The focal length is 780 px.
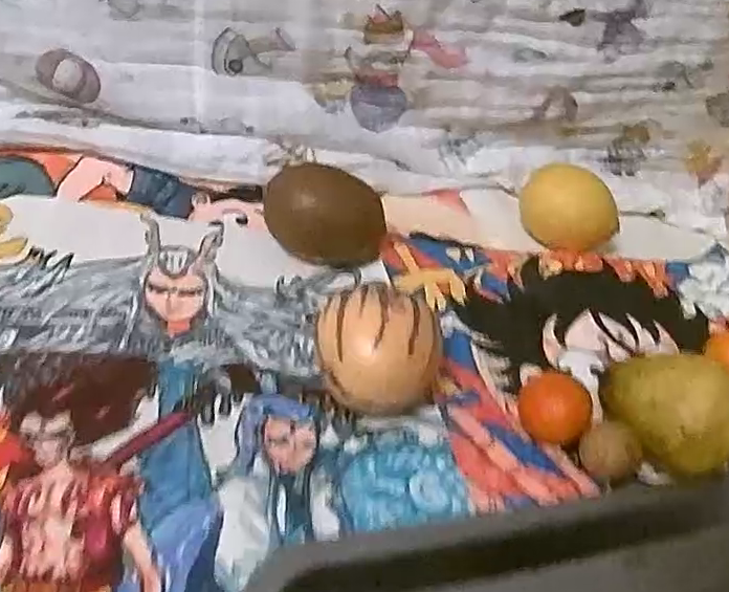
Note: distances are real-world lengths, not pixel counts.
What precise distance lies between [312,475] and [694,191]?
0.46 m

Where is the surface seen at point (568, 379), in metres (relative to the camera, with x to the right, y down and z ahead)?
(0.090, 0.035, 0.335)

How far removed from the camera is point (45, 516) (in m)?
0.23

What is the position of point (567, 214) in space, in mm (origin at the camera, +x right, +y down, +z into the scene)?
(125, -53, 468)

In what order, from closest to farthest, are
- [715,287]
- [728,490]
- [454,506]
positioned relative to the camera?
[454,506] < [728,490] < [715,287]

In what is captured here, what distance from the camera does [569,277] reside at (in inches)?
17.89

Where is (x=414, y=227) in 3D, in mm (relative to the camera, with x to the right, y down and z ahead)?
(30, -42, 470)

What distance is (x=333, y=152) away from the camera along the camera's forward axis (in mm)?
468

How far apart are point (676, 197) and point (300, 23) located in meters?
0.33

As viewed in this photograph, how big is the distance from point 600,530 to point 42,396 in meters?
0.23

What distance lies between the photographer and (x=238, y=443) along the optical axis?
0.29 metres

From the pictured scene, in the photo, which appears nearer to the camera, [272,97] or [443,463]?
[443,463]

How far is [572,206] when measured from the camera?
46.7 cm

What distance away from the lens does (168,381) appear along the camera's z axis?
0.31 metres

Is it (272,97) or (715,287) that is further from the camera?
(715,287)

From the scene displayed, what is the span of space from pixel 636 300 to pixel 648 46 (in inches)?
7.34

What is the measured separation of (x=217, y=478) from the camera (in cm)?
27.2

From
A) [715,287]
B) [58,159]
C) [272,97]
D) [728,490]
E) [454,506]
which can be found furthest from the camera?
[715,287]

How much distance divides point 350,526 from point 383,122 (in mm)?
282

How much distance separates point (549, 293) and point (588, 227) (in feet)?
0.21

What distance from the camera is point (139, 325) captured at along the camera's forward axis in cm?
34.1

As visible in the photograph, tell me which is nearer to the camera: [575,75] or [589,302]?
[589,302]

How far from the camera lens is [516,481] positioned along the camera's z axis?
0.31 m
